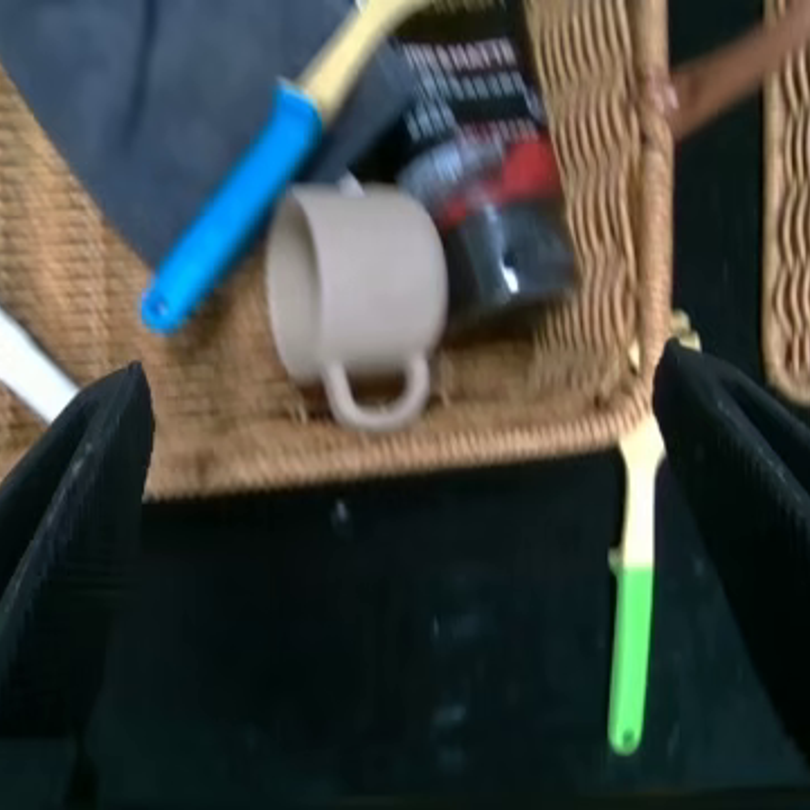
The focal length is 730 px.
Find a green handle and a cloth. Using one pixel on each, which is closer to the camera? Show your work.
Green handle: pixel (635, 577), depth ≈ 28.6 cm
Cloth: pixel (145, 75), depth ≈ 19.6 cm
Depths: 19.6 < 28.6
Closer to the camera: cloth
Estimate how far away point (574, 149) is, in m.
0.235
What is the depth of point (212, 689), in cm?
24.6
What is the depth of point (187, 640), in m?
0.243
